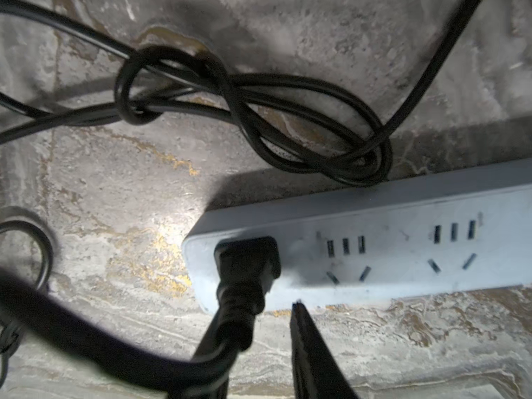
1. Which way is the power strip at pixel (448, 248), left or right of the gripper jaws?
right
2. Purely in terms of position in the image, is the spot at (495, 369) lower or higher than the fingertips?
lower
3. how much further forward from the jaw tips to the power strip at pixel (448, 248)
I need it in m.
0.017
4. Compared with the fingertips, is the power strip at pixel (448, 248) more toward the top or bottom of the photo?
top
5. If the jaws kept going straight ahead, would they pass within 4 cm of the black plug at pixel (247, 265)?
yes
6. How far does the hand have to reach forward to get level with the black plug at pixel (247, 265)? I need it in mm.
9
